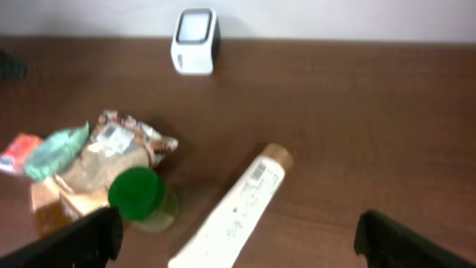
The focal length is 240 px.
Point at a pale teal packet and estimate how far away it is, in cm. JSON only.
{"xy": [52, 157], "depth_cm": 40.8}
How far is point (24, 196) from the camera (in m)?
0.41
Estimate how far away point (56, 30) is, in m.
0.73
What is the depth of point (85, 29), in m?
0.70
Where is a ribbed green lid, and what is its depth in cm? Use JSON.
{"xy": [137, 187], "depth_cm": 30.1}
